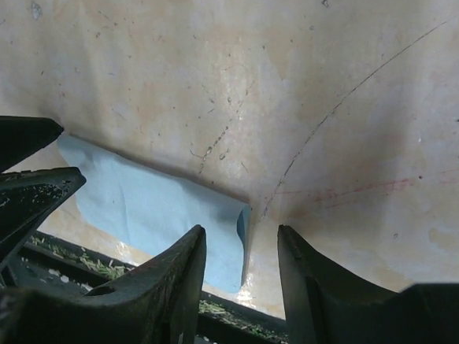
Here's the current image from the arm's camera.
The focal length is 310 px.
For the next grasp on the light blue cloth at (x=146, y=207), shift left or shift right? left
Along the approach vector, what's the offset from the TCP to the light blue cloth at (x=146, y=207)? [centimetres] 3.2
